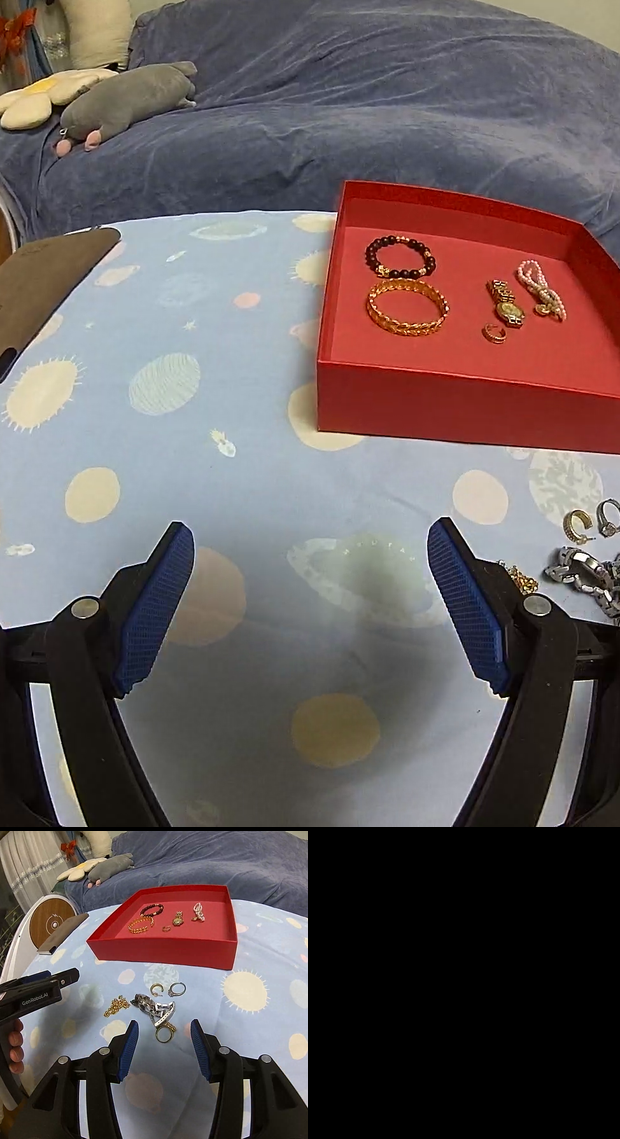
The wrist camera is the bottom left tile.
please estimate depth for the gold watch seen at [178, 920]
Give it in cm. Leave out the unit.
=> 27.1
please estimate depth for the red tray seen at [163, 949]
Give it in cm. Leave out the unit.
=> 19.3
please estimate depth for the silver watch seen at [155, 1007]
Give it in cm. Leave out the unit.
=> 16.7
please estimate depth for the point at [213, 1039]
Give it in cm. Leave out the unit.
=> 8.6
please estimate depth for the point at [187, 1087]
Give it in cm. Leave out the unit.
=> 11.4
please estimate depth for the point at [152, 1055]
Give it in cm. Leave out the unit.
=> 14.4
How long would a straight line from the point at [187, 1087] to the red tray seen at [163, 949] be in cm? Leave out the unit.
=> 16.9
